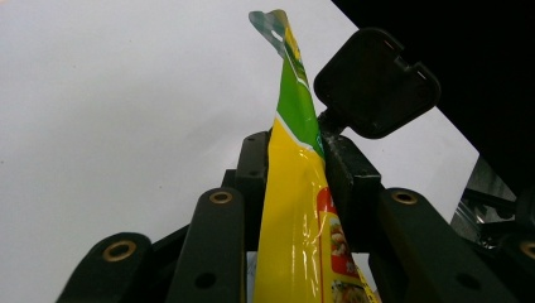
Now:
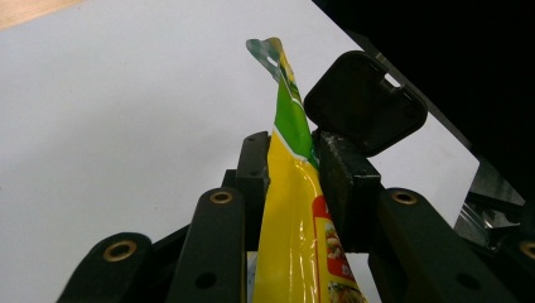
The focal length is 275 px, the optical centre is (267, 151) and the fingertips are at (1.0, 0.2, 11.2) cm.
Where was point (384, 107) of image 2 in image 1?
[396, 87]
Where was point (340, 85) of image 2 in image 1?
[352, 63]
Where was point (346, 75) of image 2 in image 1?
[359, 52]
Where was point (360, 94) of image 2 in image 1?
[372, 72]
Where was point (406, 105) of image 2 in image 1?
[419, 84]
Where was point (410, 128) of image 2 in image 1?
[422, 108]
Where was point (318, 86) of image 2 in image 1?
[330, 64]
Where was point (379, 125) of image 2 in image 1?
[390, 106]
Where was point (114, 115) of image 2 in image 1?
[116, 95]
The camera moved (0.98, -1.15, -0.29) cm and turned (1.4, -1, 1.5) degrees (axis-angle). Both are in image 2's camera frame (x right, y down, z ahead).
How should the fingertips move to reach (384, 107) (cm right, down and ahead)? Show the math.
Match in image 1: (396, 87)
Lens distortion: small
With the camera's turn undone = (396, 87) rotated by (-1.4, 1, -1.5) degrees = (400, 90)
Shift in y = 90 - 107 = -17 px
Pixels from centre = 90 - 151 = -61 px
Depth = (focal length · move down - pixels from centre · move ahead) / shift = (275 · (-1.15) - (-61) · (-0.29)) / (-17) = (-316.25 - 17.69) / (-17) = -333.94 / (-17) = 19.6 cm
Right of the camera = (x - centre x) · depth / focal length = (384 - 267) · 19.6 / 275 = 8.3 cm
Down from the camera = (y - centre y) · depth / focal length = (107 - 151) · 19.6 / 275 = -3.1 cm
From the fingertips = (right, down, depth) - fingertips = (8.3, -3.1, 19.6) - (1.0, 0.2, 11.2) = (7.3, -3.3, 8.4) cm
Would the fingertips close on that exact spot? no
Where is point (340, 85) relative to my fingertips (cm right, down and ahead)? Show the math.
Match in image 1: (352, 63)
Lens distortion: small
With the camera's turn undone = (352, 63) rotated by (-1.4, 1, -1.5) degrees = (354, 68)
Shift in y = 68 - 85 = -17 px
Pixels from centre = 68 - 151 = -83 px
Depth = (focal length · move down - pixels from centre · move ahead) / shift = (275 · (-1.15) - (-83) · (-0.29)) / (-17) = (-316.25 - 24.07) / (-17) = -340.32 / (-17) = 20.0 cm
Right of the camera = (x - centre x) · depth / focal length = (340 - 267) · 20.0 / 275 = 5.3 cm
Down from the camera = (y - centre y) · depth / focal length = (85 - 151) · 20.0 / 275 = -4.8 cm
From the fingertips = (right, down, depth) - fingertips = (5.3, -4.8, 20.0) - (1.0, 0.2, 11.2) = (4.3, -5.0, 8.8) cm
Would the fingertips close on that exact spot? no
